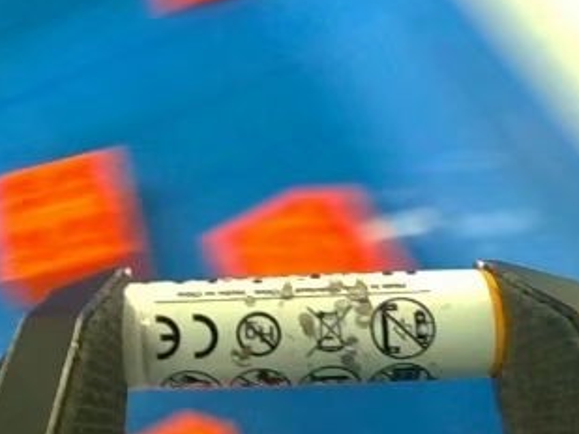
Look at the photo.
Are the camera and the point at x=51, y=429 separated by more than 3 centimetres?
Yep
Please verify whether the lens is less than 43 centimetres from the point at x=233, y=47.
Yep
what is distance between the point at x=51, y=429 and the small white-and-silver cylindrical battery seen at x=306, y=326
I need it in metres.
0.038 metres
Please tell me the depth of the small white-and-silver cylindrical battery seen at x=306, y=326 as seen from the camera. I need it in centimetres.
9.3 centimetres
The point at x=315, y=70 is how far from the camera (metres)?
0.222 metres
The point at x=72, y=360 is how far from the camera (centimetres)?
7.0 centimetres
